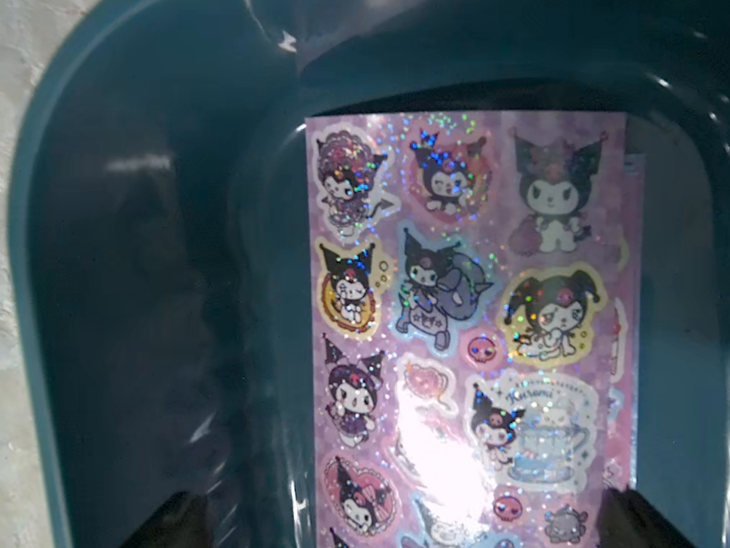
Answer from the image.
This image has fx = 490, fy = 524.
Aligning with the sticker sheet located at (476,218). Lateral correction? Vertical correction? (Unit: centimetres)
2.0 to the right, 3.7 up
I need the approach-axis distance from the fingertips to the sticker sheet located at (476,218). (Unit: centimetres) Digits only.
5.0
